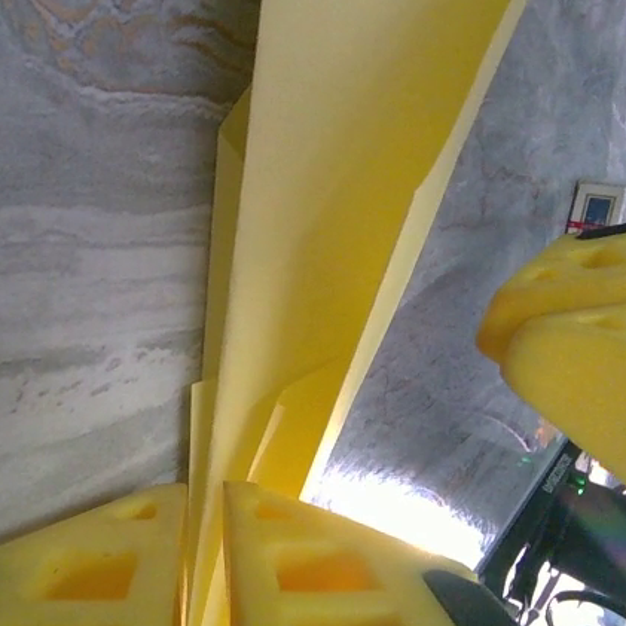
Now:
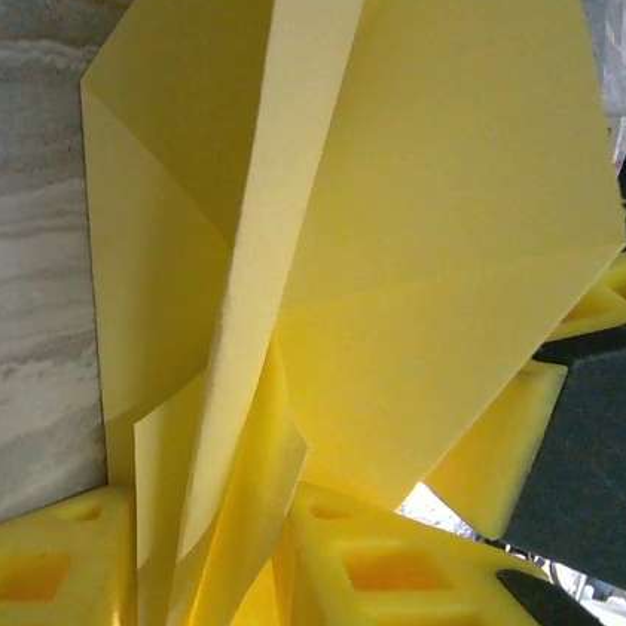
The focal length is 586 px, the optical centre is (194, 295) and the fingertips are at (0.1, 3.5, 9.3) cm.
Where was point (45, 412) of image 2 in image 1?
[160, 393]
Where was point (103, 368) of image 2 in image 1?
[204, 360]
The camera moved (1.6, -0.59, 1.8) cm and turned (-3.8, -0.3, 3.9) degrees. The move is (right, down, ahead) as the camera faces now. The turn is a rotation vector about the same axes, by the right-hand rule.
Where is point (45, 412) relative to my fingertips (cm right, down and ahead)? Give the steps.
In image 1: (160, 393)
Lens distortion: small
With the camera's turn undone = (160, 393) rotated by (3.8, 0.3, -3.9) degrees = (169, 355)
Shift in x = 169 − 45 = 124 px
Pixels from centre = 169 − 194 = -25 px
Depth = (focal length × move right − pixels from centre × move ahead) ÷ shift = (586 × 1.6 − (-25) × 1.8) ÷ 124 = (937.6 − (-45)) ÷ 124 = 982.6 ÷ 124 = 7.9 cm
Right of the camera = (x − centre x) × depth ÷ focal length = (45 − 194) × 7.9 ÷ 586 = -2.0 cm
Down from the camera = (y − centre y) × depth ÷ focal length = (412 − 295) × 7.9 ÷ 586 = 1.6 cm
From the fingertips = (right, down, depth) − fingertips = (-2.0, 1.6, 7.9) − (0.1, 3.5, 9.3) = (-2.1, -1.9, -1.4) cm
Between the fingers? no
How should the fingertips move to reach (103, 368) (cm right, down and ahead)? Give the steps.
In image 1: (204, 360)
Lens distortion: small
With the camera's turn undone = (204, 360) rotated by (3.8, 0.3, -3.9) degrees = (210, 320)
Shift in x = 210 − 103 = 107 px
Pixels from centre = 210 − 194 = 16 px
Depth = (focal length × move right − pixels from centre × move ahead) ÷ shift = (586 × 1.6 − 16 × 1.8) ÷ 107 = (937.6 − 28.8) ÷ 107 = 908.8 ÷ 107 = 8.5 cm
Right of the camera = (x − centre x) × depth ÷ focal length = (103 − 194) × 8.5 ÷ 586 = -1.3 cm
Down from the camera = (y − centre y) × depth ÷ focal length = (368 − 295) × 8.5 ÷ 586 = 1.1 cm
From the fingertips = (right, down, depth) − fingertips = (-1.3, 1.1, 8.5) − (0.1, 3.5, 9.3) = (-1.4, -2.4, -0.8) cm
Between the fingers? no
